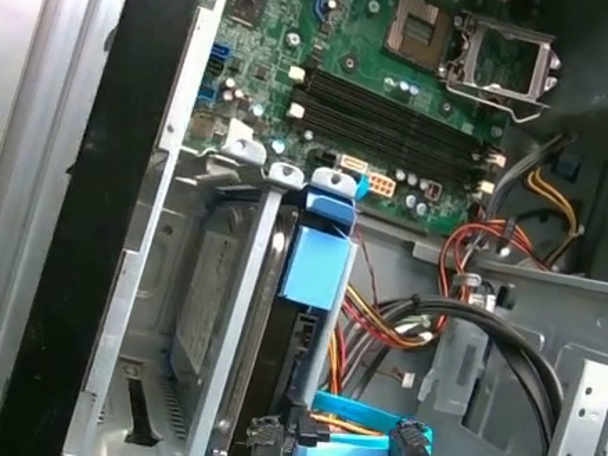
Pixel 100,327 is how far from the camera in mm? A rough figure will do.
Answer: Approx. 161 millimetres
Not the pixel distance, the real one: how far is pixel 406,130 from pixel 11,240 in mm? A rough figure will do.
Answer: Approx. 250 millimetres
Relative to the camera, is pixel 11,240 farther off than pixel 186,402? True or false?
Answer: True
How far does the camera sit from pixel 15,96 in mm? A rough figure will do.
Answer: Approx. 305 millimetres
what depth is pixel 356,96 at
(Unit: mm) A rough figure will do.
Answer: Approx. 350 millimetres
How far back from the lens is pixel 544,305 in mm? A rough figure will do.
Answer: Approx. 316 millimetres
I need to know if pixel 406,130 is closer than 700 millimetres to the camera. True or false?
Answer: True
